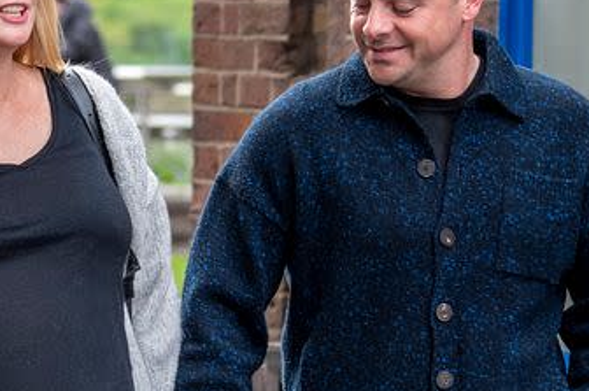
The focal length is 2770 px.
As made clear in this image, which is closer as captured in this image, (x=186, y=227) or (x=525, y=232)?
(x=525, y=232)

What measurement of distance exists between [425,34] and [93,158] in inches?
25.9

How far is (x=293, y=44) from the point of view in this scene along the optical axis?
7.71 meters

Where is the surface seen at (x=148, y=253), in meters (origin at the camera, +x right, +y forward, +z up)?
(-0.25, 4.80, -0.10)

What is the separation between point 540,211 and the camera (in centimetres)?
446

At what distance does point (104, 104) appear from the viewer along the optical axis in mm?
4811

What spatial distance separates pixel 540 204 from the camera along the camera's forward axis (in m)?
4.46

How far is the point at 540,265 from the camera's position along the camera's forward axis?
14.7ft

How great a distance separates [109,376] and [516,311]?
27.0 inches

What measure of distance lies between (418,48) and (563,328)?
564 millimetres

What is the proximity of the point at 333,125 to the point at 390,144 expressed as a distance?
97 mm

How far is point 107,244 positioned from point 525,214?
0.71 metres

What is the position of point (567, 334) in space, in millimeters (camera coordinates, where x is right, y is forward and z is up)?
(453, 4619, -230)

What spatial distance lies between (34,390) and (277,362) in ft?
9.65

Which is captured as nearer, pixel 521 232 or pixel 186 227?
pixel 521 232

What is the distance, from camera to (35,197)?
4.55m

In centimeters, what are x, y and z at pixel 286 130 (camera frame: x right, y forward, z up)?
(-1, 451, 11)

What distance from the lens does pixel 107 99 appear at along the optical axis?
483 centimetres

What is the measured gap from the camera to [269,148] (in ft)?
14.8

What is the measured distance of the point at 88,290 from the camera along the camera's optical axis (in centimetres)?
458
